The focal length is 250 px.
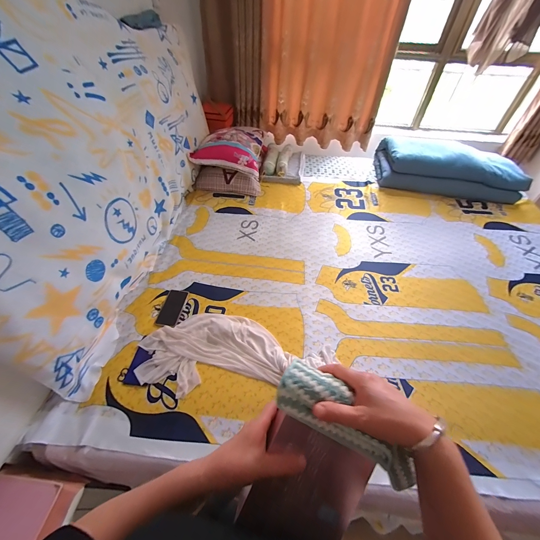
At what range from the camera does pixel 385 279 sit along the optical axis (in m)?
1.153

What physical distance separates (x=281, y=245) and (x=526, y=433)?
1061 mm

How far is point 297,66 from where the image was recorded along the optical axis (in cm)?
207.8

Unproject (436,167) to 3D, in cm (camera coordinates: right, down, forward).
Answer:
(106.4, -65.3, 162.5)

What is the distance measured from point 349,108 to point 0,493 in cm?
293.7

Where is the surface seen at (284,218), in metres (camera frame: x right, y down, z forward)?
(0.079, -0.288, 1.427)

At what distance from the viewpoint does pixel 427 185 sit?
1707 millimetres

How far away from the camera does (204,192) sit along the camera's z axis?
5.151 feet

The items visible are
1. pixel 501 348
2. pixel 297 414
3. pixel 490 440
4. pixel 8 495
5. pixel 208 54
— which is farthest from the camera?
pixel 208 54

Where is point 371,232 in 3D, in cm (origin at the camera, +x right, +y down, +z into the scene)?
(55.5, -20.7, 139.6)

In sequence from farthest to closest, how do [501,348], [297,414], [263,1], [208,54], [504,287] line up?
1. [208,54]
2. [263,1]
3. [504,287]
4. [501,348]
5. [297,414]

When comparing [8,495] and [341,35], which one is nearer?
[8,495]

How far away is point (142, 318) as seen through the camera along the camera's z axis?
943mm

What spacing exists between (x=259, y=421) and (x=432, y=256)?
1292 millimetres

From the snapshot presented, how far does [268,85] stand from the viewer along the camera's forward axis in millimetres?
2156

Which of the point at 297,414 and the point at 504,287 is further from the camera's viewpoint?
the point at 504,287

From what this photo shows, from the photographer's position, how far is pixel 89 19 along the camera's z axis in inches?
33.86

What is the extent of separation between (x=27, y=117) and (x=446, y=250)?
1703mm

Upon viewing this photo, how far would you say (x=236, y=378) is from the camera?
82.7 cm

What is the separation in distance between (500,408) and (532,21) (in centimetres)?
213.0

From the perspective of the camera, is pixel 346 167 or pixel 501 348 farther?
pixel 346 167

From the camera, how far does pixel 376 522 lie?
0.863 m

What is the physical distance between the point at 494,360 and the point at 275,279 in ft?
2.805
